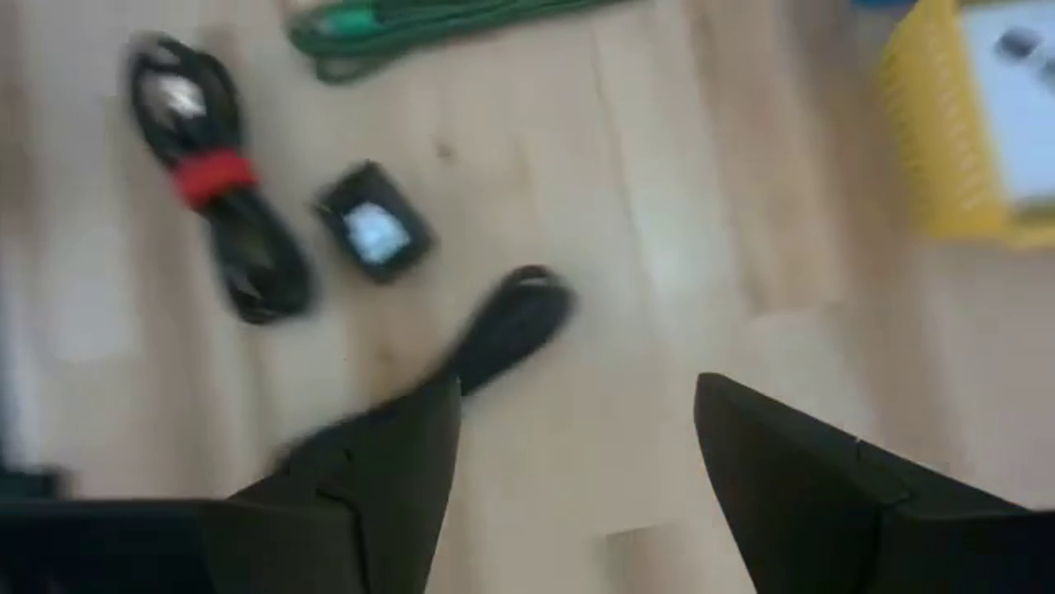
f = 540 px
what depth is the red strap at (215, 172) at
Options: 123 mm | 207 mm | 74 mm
207 mm
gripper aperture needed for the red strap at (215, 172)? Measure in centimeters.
1.8 cm
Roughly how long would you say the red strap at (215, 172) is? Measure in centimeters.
2.8 cm
